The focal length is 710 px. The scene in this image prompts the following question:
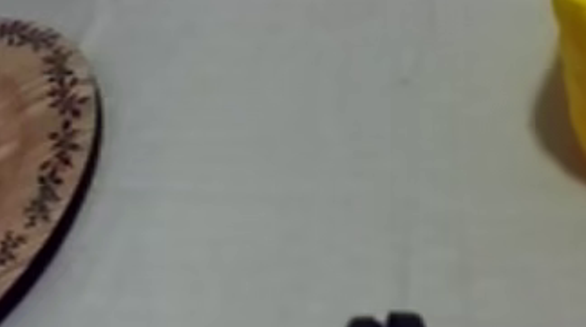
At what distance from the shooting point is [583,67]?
28.0cm

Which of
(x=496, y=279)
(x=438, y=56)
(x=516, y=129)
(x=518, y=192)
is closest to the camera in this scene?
(x=496, y=279)

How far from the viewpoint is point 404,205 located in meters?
0.330

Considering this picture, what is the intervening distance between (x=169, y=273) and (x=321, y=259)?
72 millimetres

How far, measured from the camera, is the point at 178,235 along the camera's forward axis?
1.107ft

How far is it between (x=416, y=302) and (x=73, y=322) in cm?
15.8

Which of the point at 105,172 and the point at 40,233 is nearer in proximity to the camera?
the point at 40,233

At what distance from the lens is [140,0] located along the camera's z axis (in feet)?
1.586

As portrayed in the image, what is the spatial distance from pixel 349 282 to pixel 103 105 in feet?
0.639

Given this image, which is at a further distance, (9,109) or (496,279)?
(9,109)

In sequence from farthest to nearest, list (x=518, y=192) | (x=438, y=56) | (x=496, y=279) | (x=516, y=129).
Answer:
(x=438, y=56) > (x=516, y=129) > (x=518, y=192) > (x=496, y=279)

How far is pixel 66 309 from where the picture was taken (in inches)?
12.47

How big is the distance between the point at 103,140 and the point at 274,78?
0.104 meters

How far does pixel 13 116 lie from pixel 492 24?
30.3cm

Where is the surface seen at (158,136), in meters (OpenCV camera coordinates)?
(-0.075, -0.015, 0.387)

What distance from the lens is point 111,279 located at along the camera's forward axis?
326mm

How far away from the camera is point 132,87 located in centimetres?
41.9

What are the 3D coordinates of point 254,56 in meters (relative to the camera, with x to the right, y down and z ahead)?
(-0.024, -0.064, 0.422)

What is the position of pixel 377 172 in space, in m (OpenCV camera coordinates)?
(0.042, 0.004, 0.346)

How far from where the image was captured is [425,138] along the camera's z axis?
35.6 cm

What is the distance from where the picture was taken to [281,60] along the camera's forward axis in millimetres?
415

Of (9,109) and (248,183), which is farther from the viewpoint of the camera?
(9,109)

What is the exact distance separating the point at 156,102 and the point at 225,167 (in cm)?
7.3
